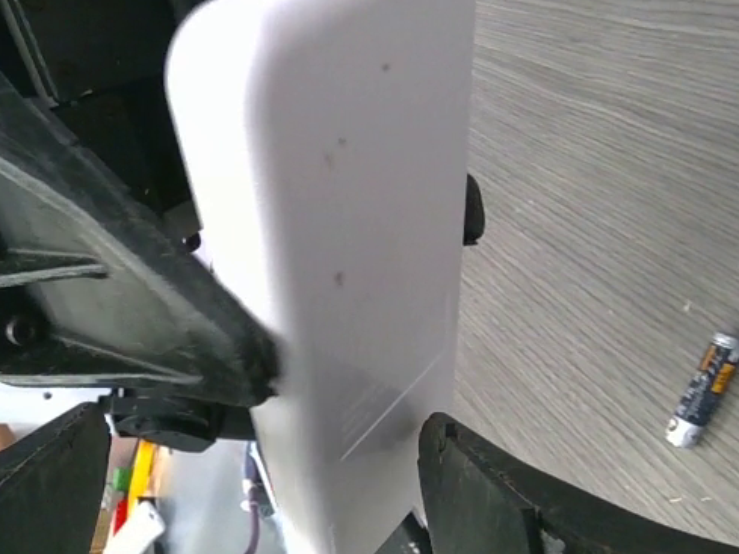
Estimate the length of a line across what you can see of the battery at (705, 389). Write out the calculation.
Real size ≈ 4.2 cm
Opposite edges: (676, 444), (735, 335)
Apparent size = √((735 − 676)² + (444 − 335)²) = 124 px
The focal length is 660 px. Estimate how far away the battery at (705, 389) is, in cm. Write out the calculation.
Distance from the camera = focal length × real size ÷ apparent size = 660 × 4.2 ÷ 124 = 22.4 cm
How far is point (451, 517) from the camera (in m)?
0.120
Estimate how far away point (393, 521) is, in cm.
16.4
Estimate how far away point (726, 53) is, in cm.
23.8
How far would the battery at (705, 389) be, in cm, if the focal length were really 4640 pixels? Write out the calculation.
Distance from the camera = focal length × real size ÷ apparent size = 4640 × 4.2 ÷ 124 = 157.2 cm
